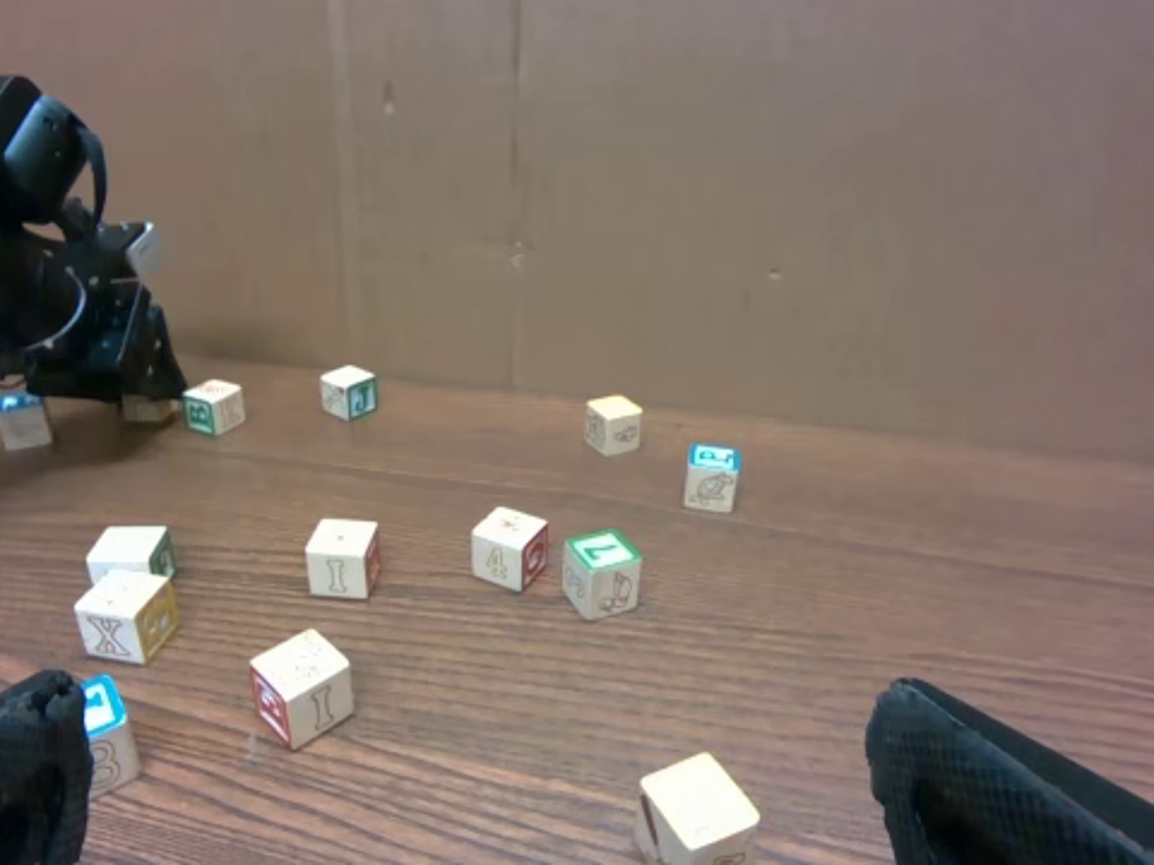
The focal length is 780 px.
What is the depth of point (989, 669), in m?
0.357
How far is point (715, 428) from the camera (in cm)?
58.5
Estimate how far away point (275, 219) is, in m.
0.645
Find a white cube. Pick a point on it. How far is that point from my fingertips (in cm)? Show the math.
Where the fingertips would meet: at (496, 715), depth ≈ 9.5 cm
White cube: at (304, 693), depth ≈ 30.7 cm
Forward = object depth − fingertip depth = 30.7 − 9.5 = 21.2 cm
Right of the fingertips ≈ -7.6 cm
Down from the fingertips ≈ 6.9 cm
Distance = √(forward² + right² + down²) = √(21.2² + (-7.6)² + 6.9²) = 23.6 cm
